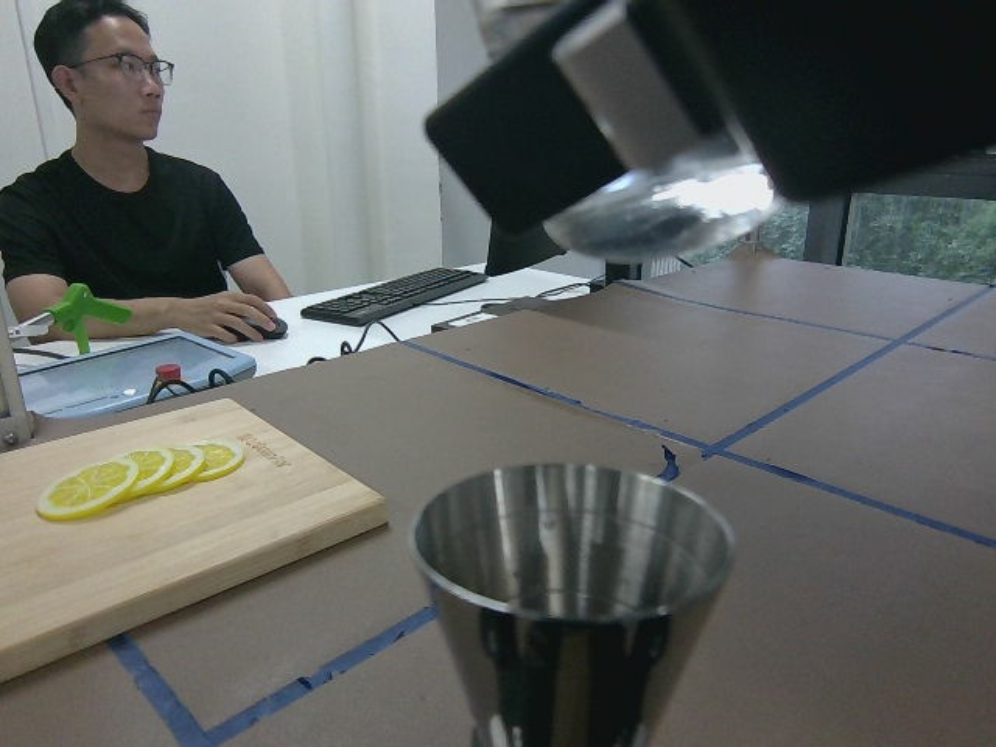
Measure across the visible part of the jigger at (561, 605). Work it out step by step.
True size ≈ 4.5 cm
Edges: (434, 605), (710, 605)
Apparent size = 710 - 434 = 276 px
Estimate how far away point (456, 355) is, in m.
0.777
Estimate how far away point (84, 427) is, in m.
0.579
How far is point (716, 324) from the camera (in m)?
0.889
